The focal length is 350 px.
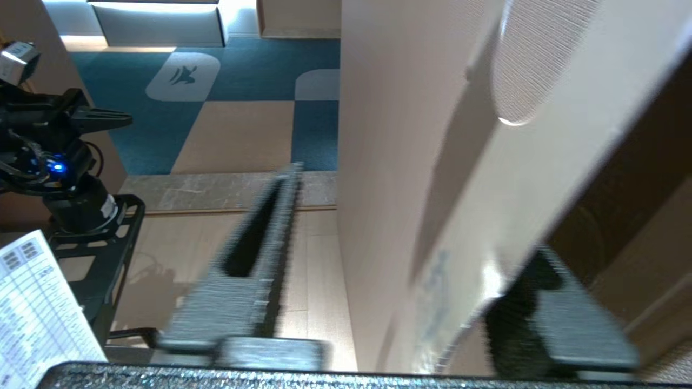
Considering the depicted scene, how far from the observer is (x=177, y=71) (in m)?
2.304

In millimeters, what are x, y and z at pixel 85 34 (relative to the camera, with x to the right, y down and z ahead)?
(-1849, -1166, 2496)

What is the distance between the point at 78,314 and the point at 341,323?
73.4 cm

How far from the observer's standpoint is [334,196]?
144.7 cm

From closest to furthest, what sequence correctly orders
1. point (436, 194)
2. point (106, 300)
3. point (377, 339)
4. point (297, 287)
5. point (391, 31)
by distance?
point (436, 194), point (391, 31), point (106, 300), point (377, 339), point (297, 287)

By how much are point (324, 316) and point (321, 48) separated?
215.8cm

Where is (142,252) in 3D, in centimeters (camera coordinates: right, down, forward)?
(-72.1, 19.8, 125.1)

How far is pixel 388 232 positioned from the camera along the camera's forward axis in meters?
0.481

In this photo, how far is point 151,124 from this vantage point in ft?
5.987

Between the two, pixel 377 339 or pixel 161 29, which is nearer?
pixel 377 339

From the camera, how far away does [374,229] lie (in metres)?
0.581

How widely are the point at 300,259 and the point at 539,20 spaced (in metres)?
1.145

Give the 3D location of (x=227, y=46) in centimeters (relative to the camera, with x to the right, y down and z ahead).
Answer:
(-87.7, -114.2, 263.3)

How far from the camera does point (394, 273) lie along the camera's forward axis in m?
0.459

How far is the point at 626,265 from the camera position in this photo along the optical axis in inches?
4.29

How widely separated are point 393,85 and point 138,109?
197.3 centimetres

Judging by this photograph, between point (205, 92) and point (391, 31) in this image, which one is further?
point (205, 92)

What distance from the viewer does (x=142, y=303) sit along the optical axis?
1097 mm

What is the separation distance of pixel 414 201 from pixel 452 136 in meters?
0.112

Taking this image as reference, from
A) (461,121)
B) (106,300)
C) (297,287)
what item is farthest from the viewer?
(297,287)

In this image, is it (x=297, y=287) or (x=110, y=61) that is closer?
(x=297, y=287)

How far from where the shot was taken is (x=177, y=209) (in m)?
1.372

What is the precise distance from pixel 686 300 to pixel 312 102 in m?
2.042
